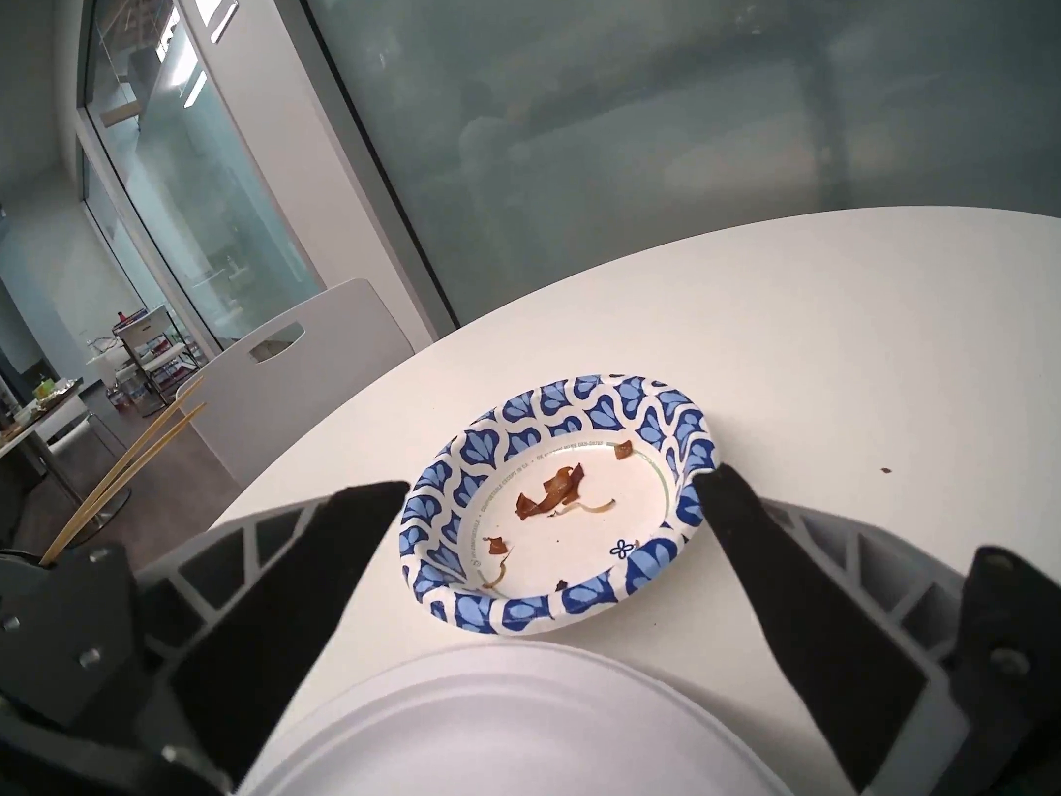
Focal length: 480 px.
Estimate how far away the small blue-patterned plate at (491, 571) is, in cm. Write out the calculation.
True span: about 17.1 cm
Opposite edges: (406, 579), (707, 428)
Span in the image = sqrt((707 - 406)^2 + (579 - 428)^2) = 337 px
Distance from the camera = focal length * true span / span in the image = 480 * 17.1 / 337 = 24.4 cm
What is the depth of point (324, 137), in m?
1.032
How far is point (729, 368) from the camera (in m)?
0.351
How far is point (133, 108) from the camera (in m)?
2.141
